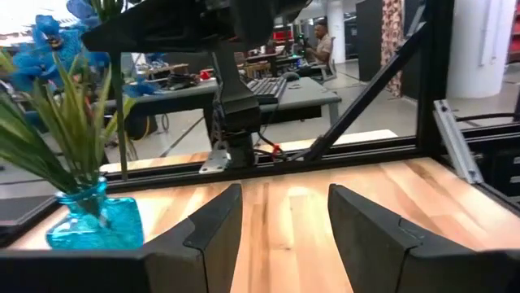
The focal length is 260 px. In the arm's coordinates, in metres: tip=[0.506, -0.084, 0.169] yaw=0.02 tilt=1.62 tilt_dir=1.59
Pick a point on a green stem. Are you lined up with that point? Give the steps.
Green stem: pixel (114, 55)
Where the gripper would land if it went straight down: below the image
Gap right in the image: about -0.110 m
Gap up in the image: about 0.100 m
Image right, in the arm's axes = (cos(yaw), sin(yaw)) = (cos(0.02), sin(0.02)) = (1.000, 0.020)
Image up, in the arm's axes = (-sin(yaw), cos(yaw)) = (-0.020, 1.000)
Move = gap right * image right + gap up * image up = -0.110 * (1.000, 0.020) + 0.100 * (-0.020, 1.000) = (-0.112, 0.098) m
Target = tip + move = (0.506, -0.084) + (-0.112, 0.098) = (0.394, 0.014) m
Length of the move = sqrt((-0.112)^2 + 0.098^2) = 0.149 m
Lined up (within 0.02 m)? 0.149 >= 0.02, so no
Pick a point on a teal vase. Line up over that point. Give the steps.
Teal vase: pixel (100, 226)
Where the gripper would land if it went straight down: below the image
Gap right in the image: about -0.192 m
Gap up in the image: about 0.138 m
Image right, in the arm's axes = (cos(yaw), sin(yaw)) = (cos(0.02), sin(0.02)) = (1.000, 0.020)
Image up, in the arm's axes = (-sin(yaw), cos(yaw)) = (-0.020, 1.000)
Move = gap right * image right + gap up * image up = -0.192 * (1.000, 0.020) + 0.138 * (-0.020, 1.000) = (-0.195, 0.134) m
Target = tip + move = (0.506, -0.084) + (-0.195, 0.134) = (0.311, 0.050) m
Length of the move = sqrt((-0.195)^2 + 0.134^2) = 0.237 m
Lined up to begin with (within 0.02 m)? 0.237 >= 0.02, so no
